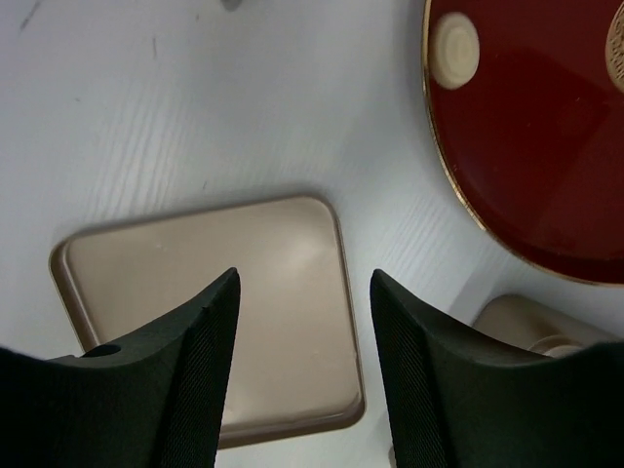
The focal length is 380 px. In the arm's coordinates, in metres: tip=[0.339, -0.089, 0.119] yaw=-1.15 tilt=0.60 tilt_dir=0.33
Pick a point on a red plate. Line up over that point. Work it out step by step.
Red plate: pixel (529, 134)
Going straight down, the gripper lands at: (296, 220)
Error right in the picture: about 0.145 m
Error up in the picture: about 0.055 m
Picture right, in the arm's axes = (cos(yaw), sin(yaw)) = (cos(-1.15), sin(-1.15)) = (0.408, -0.913)
Picture up, in the arm's axes = (-sin(yaw), cos(yaw)) = (0.913, 0.408)
Move = error right * picture right + error up * picture up = 0.145 * (0.408, -0.913) + 0.055 * (0.913, 0.408) = (0.109, -0.110) m
New position = tip + move = (0.339, -0.089) + (0.109, -0.110) = (0.448, -0.199) m
Length of the move = sqrt(0.109^2 + (-0.110)^2) = 0.155 m
Lined up to begin with (within 0.02 m)? 0.155 >= 0.02, so no
